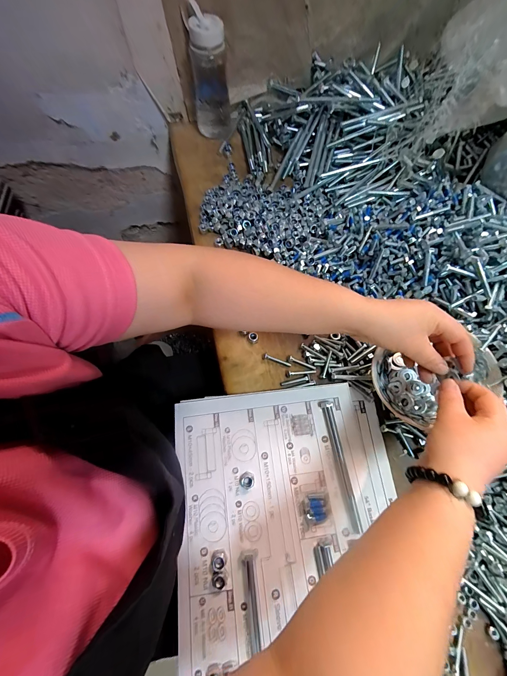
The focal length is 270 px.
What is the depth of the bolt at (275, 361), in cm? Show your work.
Opposite edges: (262, 355), (291, 366)
Physical span ≈ 4.5 cm
Apparent span = sqrt((291 - 262)^2 + (366 - 355)^2) = 31 px
Depth = focal length * physical span / apparent span = 270 * 4.5 / 31 = 39.2 cm
